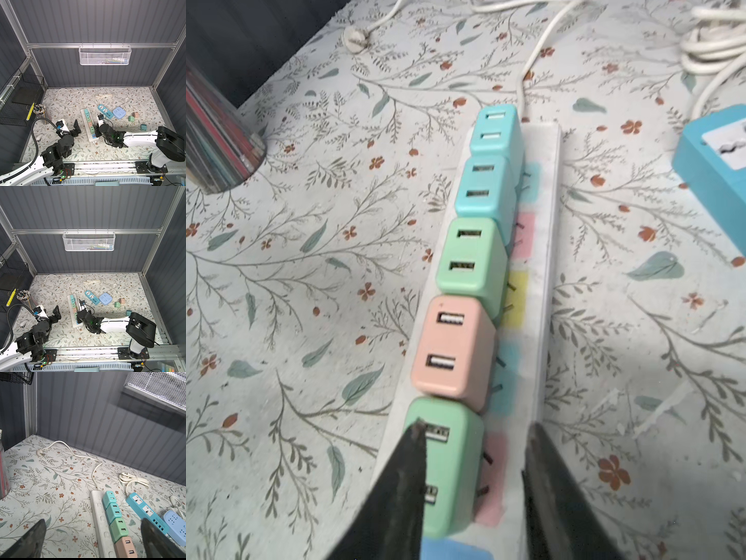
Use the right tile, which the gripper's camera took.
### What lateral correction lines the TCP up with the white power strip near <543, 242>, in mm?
Right 44 mm

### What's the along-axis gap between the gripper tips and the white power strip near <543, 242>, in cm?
13.1 cm

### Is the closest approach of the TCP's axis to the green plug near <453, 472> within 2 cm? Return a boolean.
False

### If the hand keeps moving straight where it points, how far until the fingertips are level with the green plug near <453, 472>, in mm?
17 mm

